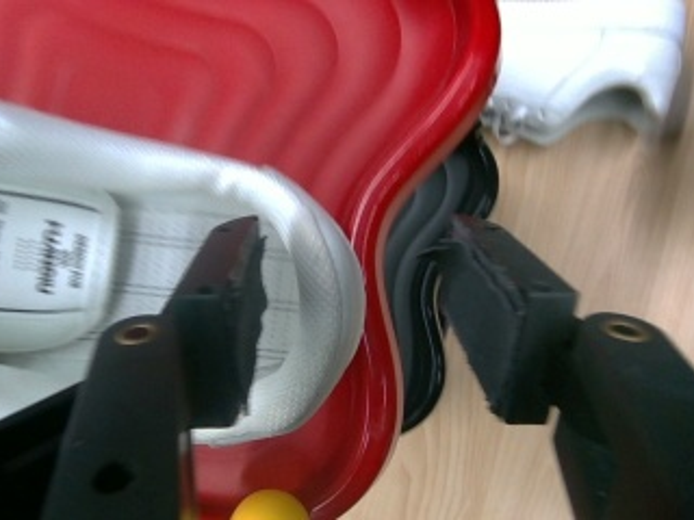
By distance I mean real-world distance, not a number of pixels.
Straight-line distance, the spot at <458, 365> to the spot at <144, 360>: 0.46 m.
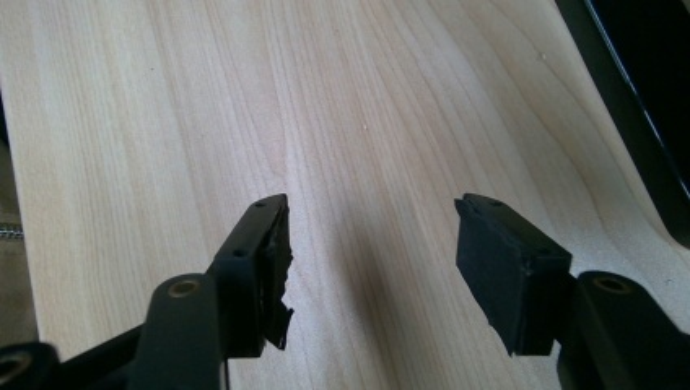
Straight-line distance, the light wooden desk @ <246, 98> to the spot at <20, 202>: 0.12 m.
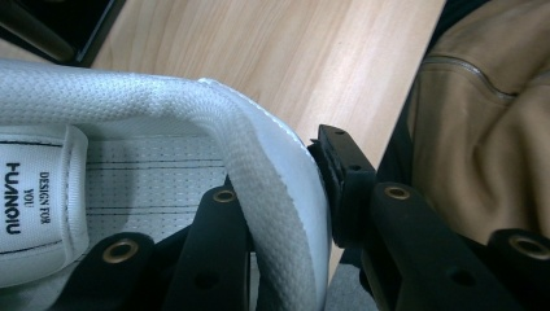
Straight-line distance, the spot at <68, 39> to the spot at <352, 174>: 0.23 m.
